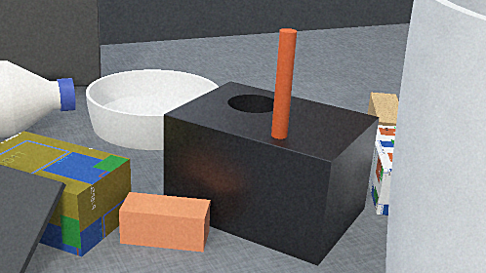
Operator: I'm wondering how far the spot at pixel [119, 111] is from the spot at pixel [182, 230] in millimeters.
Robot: Around 171 mm
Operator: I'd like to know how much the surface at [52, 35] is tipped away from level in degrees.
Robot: Around 68°
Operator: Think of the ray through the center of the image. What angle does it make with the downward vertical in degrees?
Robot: Around 66°
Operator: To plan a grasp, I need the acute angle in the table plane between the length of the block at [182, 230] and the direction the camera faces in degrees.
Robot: Around 85°
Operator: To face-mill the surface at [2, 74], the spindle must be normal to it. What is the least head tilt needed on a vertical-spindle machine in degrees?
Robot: Around 30°
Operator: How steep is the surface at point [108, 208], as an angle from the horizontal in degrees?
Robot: Around 90°
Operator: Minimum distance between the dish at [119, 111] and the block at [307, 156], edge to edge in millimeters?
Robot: Around 46 mm
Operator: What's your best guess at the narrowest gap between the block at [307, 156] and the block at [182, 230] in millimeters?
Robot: Around 6 mm
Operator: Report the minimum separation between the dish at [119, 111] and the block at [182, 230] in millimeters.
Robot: Around 118 mm
